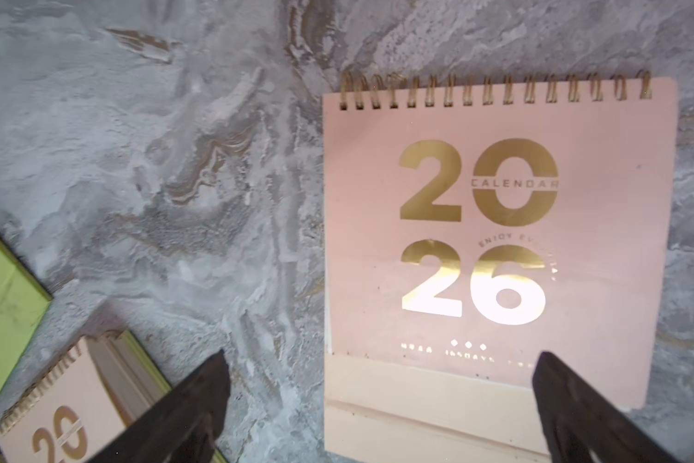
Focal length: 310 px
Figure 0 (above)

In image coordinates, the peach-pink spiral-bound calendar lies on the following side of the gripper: right.
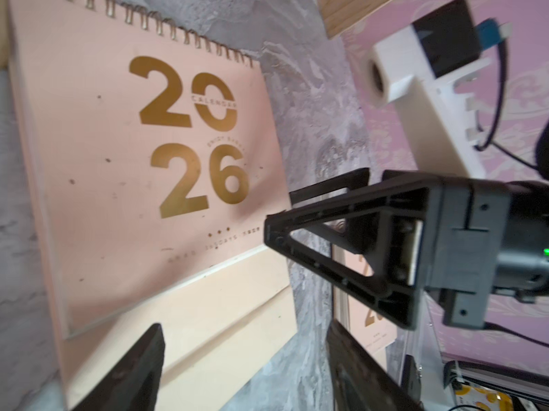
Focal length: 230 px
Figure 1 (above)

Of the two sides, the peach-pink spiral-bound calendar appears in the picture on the left.
